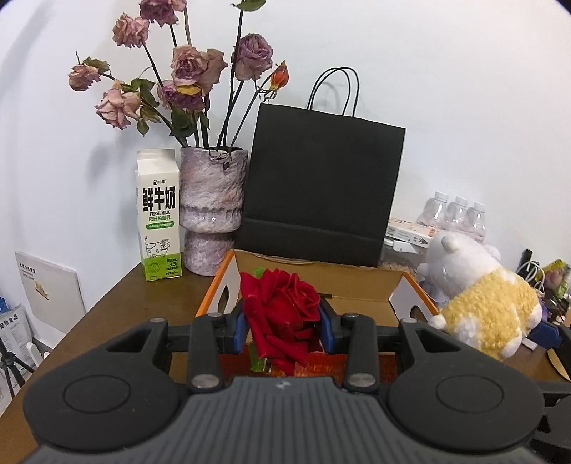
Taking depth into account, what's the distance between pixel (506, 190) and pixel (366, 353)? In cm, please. Estimated: 73.2 centimetres.
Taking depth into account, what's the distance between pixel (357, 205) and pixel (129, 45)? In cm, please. Estimated: 48.5 centimetres.
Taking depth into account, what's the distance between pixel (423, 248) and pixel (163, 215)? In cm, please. Estimated: 46.9 centimetres.
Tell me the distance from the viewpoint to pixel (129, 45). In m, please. About 0.299 metres.
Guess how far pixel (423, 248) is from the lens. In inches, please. Close to 17.7 inches.
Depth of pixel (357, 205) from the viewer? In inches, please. About 17.2 inches.
